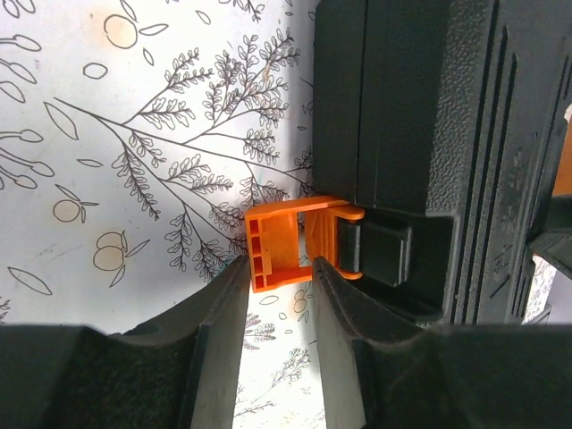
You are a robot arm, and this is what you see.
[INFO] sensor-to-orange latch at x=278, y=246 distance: 0.150 meters
